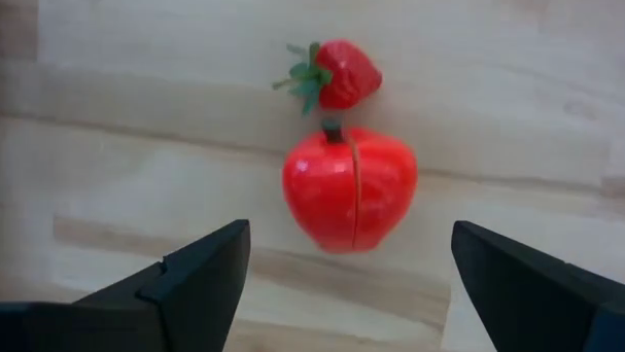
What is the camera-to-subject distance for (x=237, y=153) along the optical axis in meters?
0.187

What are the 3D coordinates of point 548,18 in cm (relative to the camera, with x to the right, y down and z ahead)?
(11.7, -7.8, 16.0)

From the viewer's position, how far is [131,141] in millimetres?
193

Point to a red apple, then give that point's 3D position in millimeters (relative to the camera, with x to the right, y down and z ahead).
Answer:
(350, 188), at (15, 5, 130)

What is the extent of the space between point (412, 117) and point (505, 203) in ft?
0.224

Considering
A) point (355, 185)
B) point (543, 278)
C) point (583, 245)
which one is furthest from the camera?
point (583, 245)

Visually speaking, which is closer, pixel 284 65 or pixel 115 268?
pixel 284 65

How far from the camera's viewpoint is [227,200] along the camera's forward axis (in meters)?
0.192

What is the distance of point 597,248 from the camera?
173mm

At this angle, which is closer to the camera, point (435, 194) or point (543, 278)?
point (543, 278)

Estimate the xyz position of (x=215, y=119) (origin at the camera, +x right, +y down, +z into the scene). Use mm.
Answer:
(-53, -31, 186)

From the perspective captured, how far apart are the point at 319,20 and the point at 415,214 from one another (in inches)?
4.53

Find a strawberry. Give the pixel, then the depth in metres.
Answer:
(340, 75), 0.147 metres

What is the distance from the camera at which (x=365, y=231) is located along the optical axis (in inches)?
5.38

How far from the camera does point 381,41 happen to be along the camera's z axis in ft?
0.559

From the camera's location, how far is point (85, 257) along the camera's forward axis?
209mm

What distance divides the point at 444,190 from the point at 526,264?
0.357 feet

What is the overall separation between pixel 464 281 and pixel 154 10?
0.196 metres

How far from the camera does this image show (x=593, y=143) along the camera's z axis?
166 millimetres
